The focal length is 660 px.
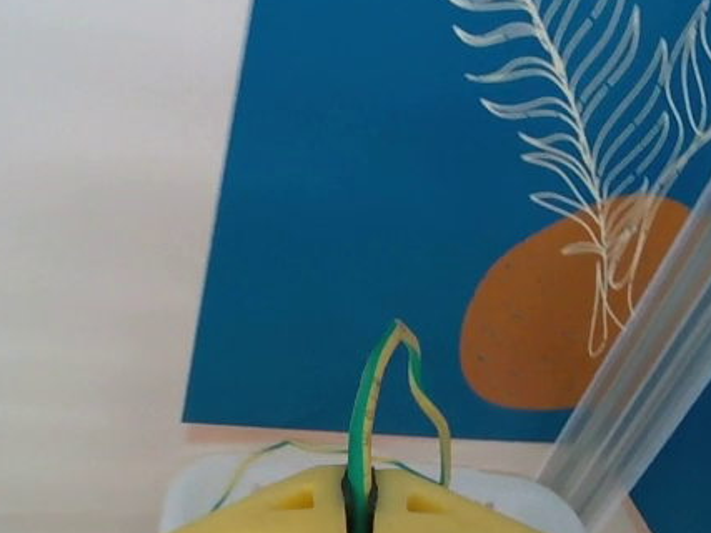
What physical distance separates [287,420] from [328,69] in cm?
21.3

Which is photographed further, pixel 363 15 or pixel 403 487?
pixel 363 15

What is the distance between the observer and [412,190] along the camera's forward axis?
320mm

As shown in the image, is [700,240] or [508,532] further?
[700,240]

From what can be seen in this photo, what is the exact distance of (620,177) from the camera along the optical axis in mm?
336

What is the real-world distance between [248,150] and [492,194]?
122 millimetres

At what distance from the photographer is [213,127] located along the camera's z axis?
285mm

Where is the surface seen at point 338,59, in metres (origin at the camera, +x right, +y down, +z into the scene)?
(-0.007, -0.088, 0.278)

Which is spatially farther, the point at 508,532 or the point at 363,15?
the point at 363,15

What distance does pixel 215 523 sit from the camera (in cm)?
7.4

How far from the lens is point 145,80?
0.27 m

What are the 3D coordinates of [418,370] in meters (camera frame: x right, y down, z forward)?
(0.037, 0.061, 0.383)

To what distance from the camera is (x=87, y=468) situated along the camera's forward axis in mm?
388

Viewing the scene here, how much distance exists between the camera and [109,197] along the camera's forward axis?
0.29m

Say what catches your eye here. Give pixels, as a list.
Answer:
- pale yellow-green cable (365, 393)

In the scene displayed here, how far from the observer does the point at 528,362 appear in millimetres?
401

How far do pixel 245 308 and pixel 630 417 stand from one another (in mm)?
249

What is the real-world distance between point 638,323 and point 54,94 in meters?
0.34
